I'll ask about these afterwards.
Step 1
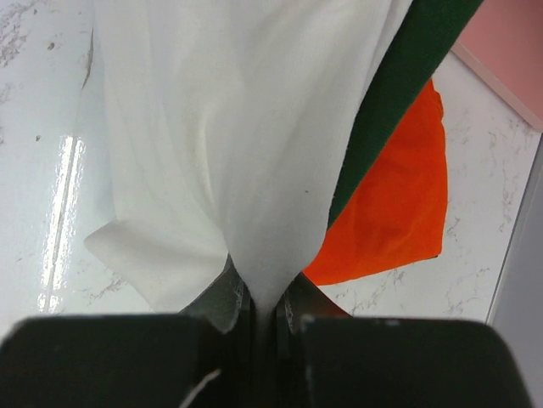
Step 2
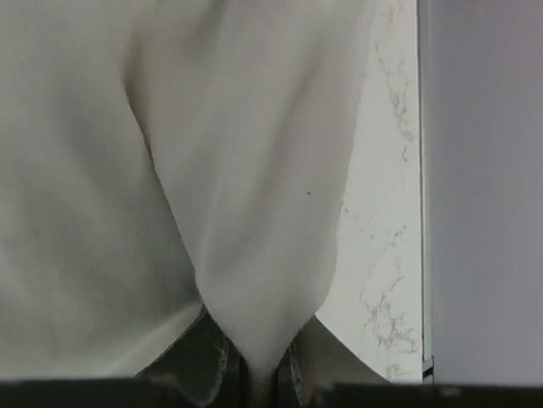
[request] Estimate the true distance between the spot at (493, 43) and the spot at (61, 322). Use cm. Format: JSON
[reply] {"result_cm": 36.8}
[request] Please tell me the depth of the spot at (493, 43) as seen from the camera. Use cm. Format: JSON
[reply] {"result_cm": 38.6}
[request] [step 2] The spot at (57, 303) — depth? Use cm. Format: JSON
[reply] {"result_cm": 17.6}
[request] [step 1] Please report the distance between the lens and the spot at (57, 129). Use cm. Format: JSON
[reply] {"result_cm": 29.0}
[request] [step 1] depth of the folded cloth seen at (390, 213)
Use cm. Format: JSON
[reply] {"result_cm": 29.6}
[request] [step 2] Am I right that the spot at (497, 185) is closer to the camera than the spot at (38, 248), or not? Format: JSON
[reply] {"result": false}
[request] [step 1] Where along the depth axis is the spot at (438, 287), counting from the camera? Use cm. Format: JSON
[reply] {"result_cm": 41.1}
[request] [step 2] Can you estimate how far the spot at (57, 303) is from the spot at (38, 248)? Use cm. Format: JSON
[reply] {"result_cm": 2.1}
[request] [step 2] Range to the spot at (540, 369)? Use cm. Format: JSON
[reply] {"result_cm": 41.4}
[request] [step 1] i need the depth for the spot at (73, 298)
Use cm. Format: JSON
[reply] {"result_cm": 31.4}
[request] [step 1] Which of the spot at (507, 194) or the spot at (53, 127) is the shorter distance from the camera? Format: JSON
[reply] {"result": "spot at (53, 127)"}
